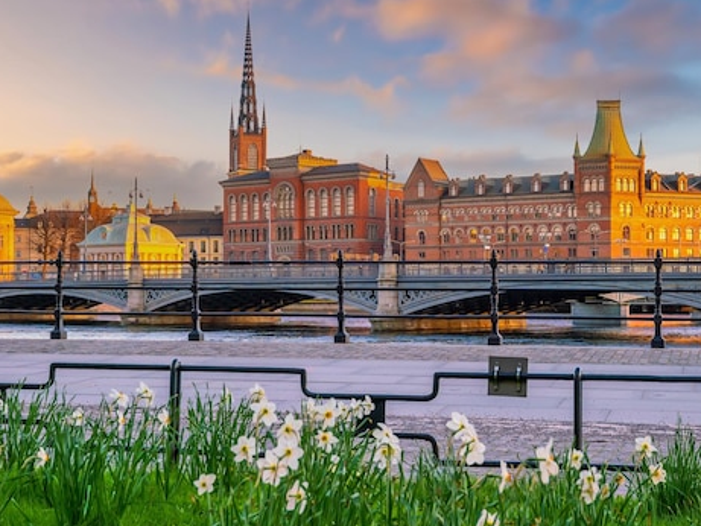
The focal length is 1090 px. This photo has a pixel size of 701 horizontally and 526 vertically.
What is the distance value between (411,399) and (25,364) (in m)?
6.92

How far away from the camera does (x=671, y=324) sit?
53.4 metres

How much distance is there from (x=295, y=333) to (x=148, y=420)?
39873 mm

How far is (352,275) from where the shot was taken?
55.9 m

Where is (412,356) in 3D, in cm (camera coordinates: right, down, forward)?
(65, 98, 1136)

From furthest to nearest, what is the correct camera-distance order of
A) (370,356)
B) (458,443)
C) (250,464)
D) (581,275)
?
(581,275) → (370,356) → (458,443) → (250,464)

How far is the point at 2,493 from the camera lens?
11.9 feet

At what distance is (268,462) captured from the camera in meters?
2.98

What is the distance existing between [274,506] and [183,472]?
5.76 ft

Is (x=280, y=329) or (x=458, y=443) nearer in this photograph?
(x=458, y=443)

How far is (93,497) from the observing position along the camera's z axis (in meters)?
3.95

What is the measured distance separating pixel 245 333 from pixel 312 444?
38262 millimetres

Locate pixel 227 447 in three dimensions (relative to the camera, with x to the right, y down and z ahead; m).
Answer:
(-0.49, 0.73, 4.35)

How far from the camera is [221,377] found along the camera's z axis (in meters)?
9.59

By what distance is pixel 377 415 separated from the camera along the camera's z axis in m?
4.84

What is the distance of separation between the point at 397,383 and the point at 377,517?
18.2ft

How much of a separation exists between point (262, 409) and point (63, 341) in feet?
33.7

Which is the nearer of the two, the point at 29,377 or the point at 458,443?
the point at 458,443

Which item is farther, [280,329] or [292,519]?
[280,329]

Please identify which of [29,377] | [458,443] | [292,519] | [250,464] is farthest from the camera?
[29,377]

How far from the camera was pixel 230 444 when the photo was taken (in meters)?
4.36

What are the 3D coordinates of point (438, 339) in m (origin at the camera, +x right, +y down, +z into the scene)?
(3.26, 2.84, 40.22)

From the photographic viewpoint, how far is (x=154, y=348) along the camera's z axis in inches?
493
